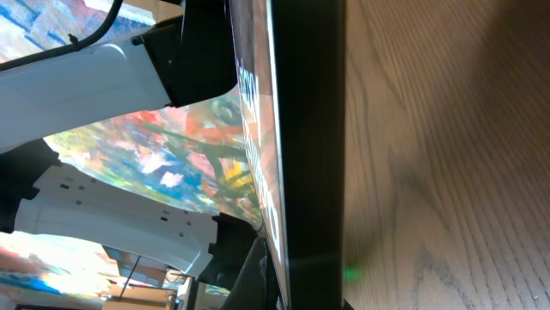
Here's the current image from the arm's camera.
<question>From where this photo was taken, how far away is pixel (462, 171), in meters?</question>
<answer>0.231 m</answer>
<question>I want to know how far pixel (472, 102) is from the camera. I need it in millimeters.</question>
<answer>239 mm</answer>
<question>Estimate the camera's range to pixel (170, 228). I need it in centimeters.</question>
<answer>32.6 cm</answer>
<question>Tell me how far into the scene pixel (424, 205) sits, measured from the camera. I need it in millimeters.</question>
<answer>260 mm</answer>
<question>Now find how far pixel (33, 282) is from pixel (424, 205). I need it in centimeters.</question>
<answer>439.3 cm</answer>
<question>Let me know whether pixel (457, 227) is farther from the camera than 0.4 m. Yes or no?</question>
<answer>No</answer>
